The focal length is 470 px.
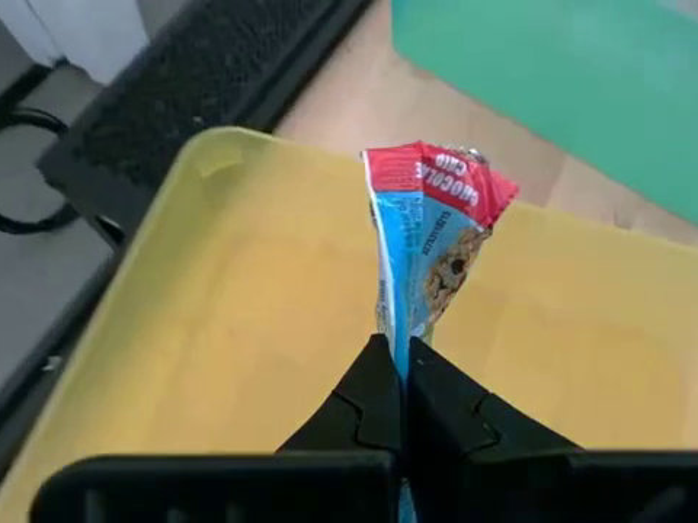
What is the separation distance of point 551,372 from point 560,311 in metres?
0.032

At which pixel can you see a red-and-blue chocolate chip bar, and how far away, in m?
(431, 231), 0.097 m

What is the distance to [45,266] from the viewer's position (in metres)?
1.179

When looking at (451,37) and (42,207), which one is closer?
(451,37)

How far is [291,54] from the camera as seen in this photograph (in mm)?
278

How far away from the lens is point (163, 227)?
0.182m

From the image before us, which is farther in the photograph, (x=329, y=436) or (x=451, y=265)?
(x=451, y=265)

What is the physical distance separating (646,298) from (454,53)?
0.574 feet

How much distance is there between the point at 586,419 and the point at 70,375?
0.705 feet

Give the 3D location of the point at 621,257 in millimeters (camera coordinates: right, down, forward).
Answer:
(145, -2, 250)

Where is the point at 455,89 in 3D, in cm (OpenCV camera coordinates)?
(6.7, -10.9, 29.8)

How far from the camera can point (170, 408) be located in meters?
0.204

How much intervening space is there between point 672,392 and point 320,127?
0.751 ft

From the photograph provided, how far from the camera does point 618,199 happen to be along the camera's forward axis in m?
0.268

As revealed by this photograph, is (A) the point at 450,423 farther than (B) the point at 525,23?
No

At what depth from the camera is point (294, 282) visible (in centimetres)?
23.5

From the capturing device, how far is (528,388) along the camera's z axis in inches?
8.64

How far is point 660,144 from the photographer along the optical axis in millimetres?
248
